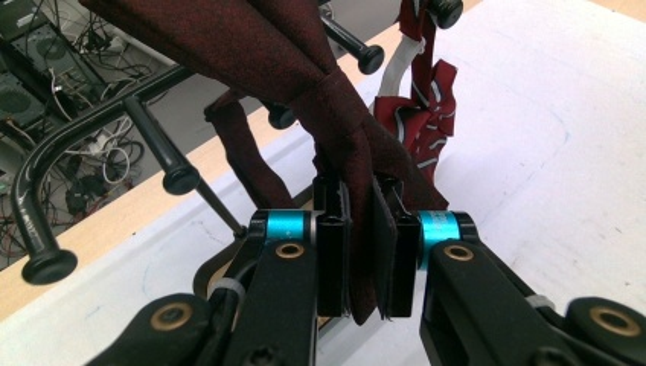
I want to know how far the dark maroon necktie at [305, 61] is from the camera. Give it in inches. 2.9 in
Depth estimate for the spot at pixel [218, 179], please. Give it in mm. 344 mm
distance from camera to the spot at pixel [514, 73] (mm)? 371 mm
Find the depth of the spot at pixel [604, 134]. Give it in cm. 31.8 cm
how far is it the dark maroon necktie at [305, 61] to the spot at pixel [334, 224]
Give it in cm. 3.8 cm
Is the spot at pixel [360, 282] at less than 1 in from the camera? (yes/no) no
